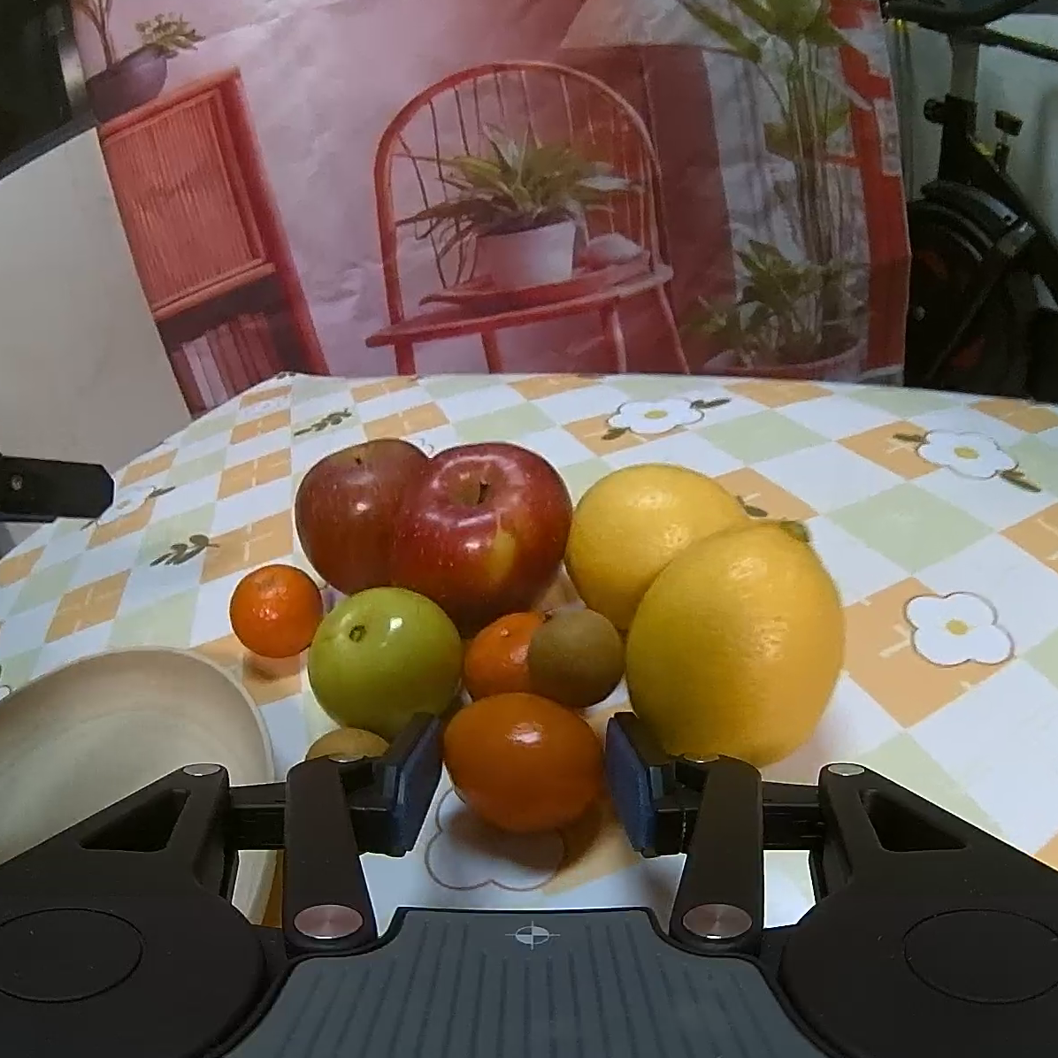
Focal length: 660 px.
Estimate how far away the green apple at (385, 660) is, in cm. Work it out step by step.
Real size ≈ 4.5 cm
Edge pixels: (314, 639), (458, 683)
Apparent size = √((458 − 314)² + (683 − 639)²) = 151 px
Distance = focal length × real size ÷ apparent size = 660 × 4.5 ÷ 151 = 19.7 cm
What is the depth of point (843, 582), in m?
0.218
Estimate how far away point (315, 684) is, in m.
0.188
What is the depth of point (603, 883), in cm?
14.7
